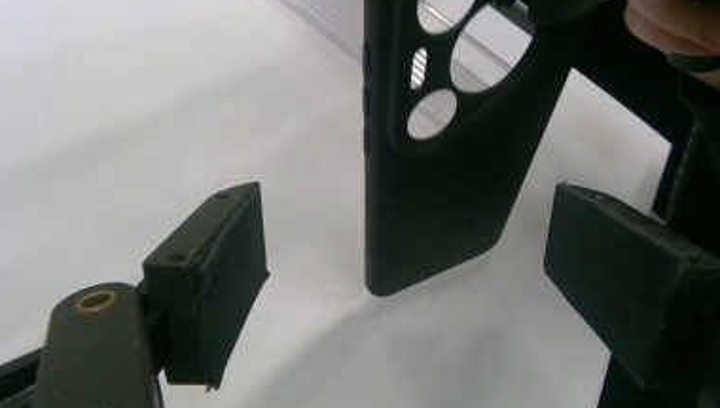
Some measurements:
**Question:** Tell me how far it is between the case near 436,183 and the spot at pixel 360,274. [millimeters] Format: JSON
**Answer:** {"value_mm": 93}

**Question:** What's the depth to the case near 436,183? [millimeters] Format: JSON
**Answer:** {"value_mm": 162}

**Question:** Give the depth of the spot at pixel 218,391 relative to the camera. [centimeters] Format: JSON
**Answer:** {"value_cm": 18.0}

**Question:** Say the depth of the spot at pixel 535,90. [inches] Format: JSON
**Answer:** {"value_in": 5.9}

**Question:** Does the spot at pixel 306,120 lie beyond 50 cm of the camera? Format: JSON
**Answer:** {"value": false}

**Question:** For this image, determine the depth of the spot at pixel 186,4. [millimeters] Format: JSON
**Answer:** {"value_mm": 303}

